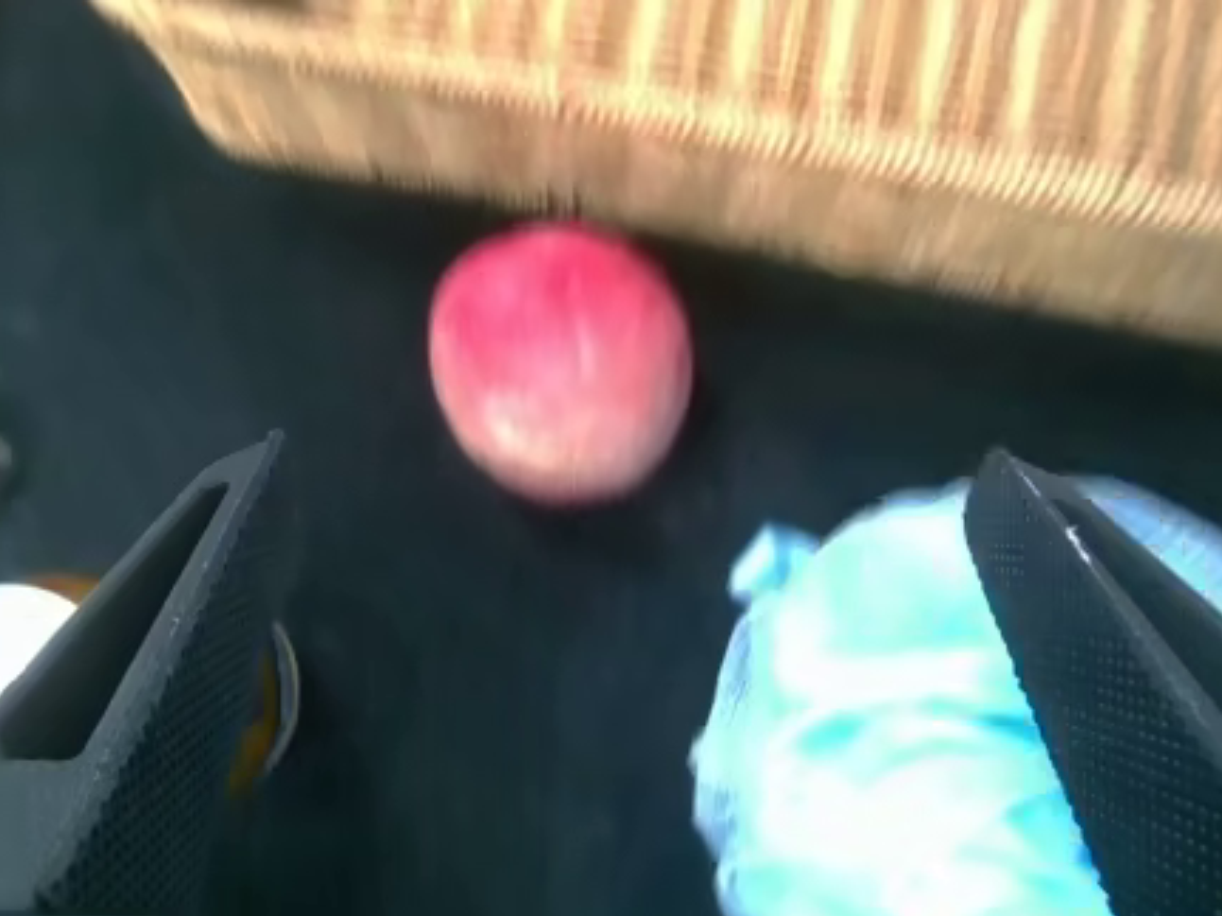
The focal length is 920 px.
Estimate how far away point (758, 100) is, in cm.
27.6
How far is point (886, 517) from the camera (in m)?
0.201
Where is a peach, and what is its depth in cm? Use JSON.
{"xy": [562, 361], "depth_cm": 21.3}
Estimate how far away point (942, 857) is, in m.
0.171
